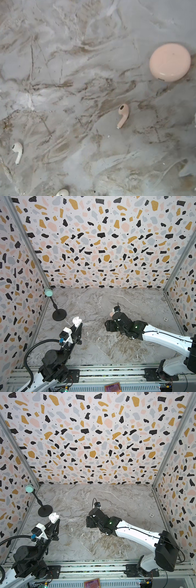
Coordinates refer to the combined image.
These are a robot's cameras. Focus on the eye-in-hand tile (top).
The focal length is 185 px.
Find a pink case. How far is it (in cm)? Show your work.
Pixel: (170, 62)
Opposite edges: (156, 49), (183, 76)
Span in pixels = √((183 - 156)² + (76 - 49)²) = 38 px
Real span ≈ 4.9 cm
Depth = focal length · real span / span in pixels = 185 · 4.9 / 38 = 23.9 cm
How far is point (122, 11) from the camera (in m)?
0.31
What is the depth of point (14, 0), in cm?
41.1
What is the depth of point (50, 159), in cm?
28.6
